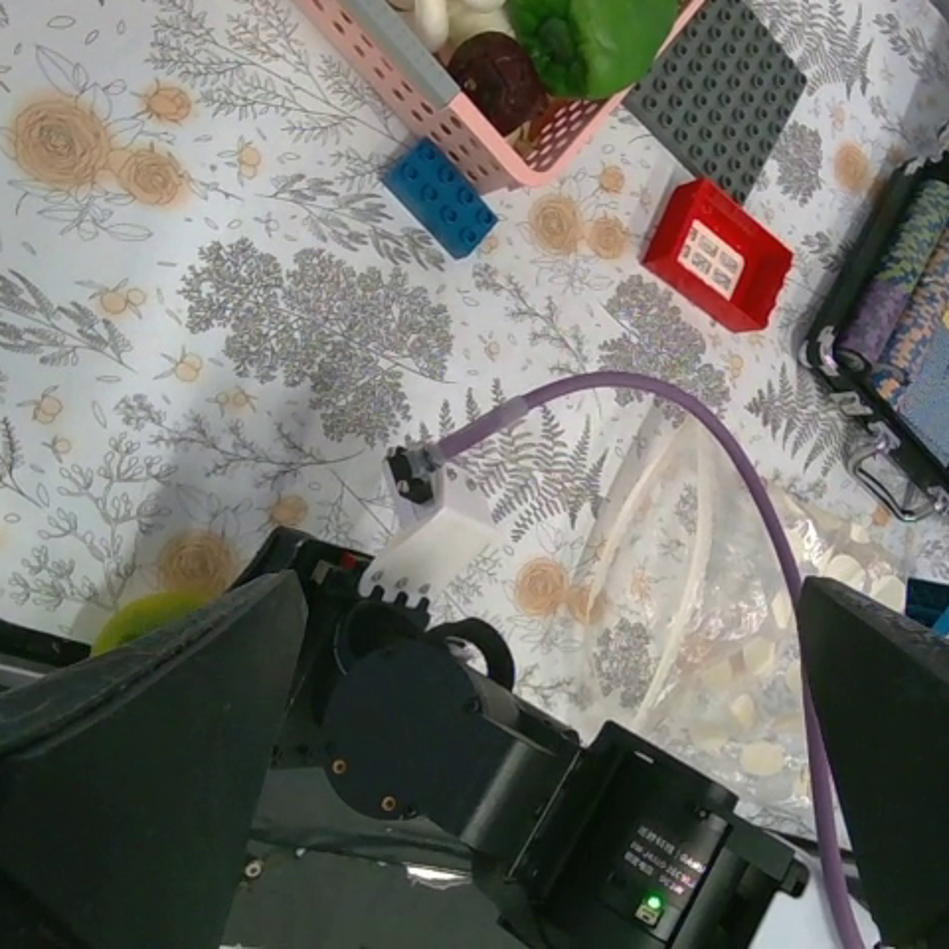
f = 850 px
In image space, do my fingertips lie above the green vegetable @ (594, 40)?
no
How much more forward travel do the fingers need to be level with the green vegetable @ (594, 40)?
14.6 in
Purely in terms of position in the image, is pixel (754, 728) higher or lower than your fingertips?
lower
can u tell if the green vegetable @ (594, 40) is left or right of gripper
right
